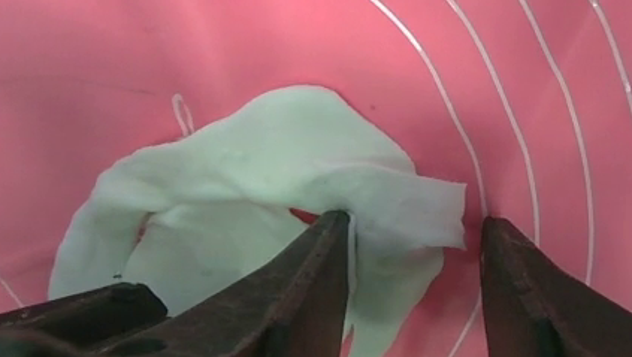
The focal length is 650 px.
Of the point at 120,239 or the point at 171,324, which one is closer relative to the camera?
the point at 171,324

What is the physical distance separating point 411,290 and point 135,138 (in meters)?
0.076

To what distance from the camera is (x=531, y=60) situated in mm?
127

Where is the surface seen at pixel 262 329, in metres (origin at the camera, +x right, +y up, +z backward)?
(-0.006, -0.018, -0.083)

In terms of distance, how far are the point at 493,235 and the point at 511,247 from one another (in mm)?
11

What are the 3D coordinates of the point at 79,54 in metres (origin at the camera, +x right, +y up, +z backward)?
(-0.054, 0.029, -0.161)

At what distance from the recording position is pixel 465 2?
0.416 feet

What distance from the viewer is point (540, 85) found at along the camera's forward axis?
129 millimetres

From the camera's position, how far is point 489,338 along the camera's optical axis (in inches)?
4.86

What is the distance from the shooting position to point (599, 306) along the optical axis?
86mm

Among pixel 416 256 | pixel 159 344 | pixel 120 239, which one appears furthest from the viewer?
pixel 120 239

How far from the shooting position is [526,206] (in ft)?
0.465

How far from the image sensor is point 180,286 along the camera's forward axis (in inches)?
6.91

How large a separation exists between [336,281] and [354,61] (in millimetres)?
47

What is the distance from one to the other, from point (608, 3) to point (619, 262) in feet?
0.195

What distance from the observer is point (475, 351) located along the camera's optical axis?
0.163m

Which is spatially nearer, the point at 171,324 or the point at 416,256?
the point at 171,324

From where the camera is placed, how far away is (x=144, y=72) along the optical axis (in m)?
0.158

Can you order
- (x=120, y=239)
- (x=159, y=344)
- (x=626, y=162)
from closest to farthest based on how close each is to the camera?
1. (x=159, y=344)
2. (x=626, y=162)
3. (x=120, y=239)

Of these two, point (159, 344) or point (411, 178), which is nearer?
point (159, 344)

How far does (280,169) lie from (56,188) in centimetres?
6.7

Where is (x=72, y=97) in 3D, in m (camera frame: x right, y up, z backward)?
(-0.058, 0.020, -0.167)

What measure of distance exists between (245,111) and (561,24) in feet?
0.237
